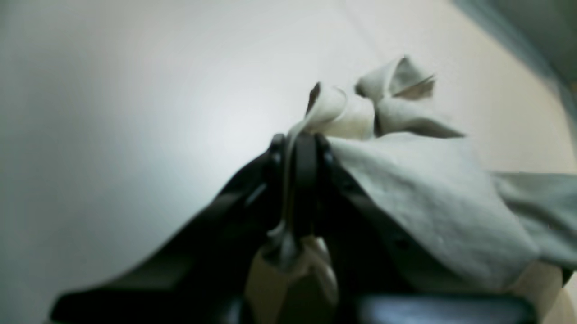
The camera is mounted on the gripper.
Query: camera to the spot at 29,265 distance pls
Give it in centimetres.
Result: 14.2 centimetres
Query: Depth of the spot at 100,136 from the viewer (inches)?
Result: 7.1 inches
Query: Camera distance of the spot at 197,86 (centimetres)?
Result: 22.2 centimetres
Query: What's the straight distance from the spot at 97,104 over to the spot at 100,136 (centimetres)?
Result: 2.8 centimetres
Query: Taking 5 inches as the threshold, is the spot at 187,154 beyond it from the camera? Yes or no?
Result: yes
